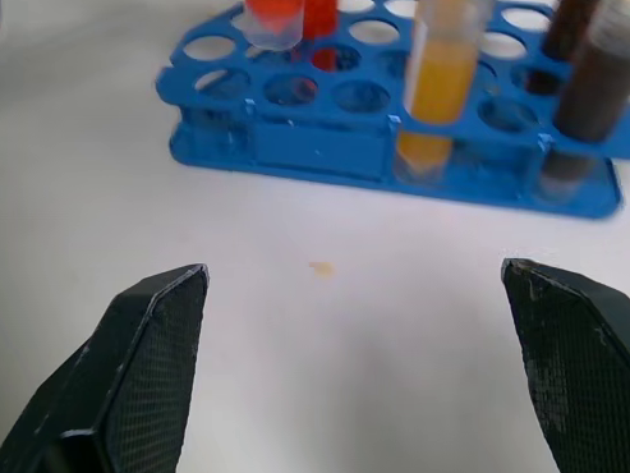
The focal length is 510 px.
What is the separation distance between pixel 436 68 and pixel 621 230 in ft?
0.446

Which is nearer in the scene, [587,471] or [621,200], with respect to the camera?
[587,471]

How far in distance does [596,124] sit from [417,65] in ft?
0.284

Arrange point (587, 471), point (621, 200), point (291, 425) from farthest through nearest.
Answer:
point (621, 200) → point (291, 425) → point (587, 471)

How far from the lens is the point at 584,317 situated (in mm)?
74

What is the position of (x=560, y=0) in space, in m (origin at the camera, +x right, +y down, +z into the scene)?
(0.128, -0.123, 0.264)

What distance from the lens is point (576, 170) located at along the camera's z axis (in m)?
0.251

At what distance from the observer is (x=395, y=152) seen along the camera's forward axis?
0.262m

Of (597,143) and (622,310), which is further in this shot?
(597,143)

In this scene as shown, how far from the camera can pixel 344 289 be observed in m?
0.242

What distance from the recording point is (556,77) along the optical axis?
27.5cm

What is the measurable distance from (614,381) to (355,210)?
0.702ft

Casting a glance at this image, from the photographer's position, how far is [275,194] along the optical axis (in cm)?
28.4

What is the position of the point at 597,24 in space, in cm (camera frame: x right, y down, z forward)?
(11.6, -8.7, 20.8)

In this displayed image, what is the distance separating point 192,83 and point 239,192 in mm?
63

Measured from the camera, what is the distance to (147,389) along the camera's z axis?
0.224 feet

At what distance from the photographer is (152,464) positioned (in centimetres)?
6.9

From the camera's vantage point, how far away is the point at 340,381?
8.20 inches

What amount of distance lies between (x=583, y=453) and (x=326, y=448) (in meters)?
0.133

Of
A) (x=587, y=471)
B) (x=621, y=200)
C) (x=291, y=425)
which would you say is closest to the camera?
(x=587, y=471)

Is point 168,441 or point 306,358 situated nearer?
point 168,441

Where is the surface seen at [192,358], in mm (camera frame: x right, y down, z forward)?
(-22, 22, 92)

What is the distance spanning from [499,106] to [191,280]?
219 millimetres
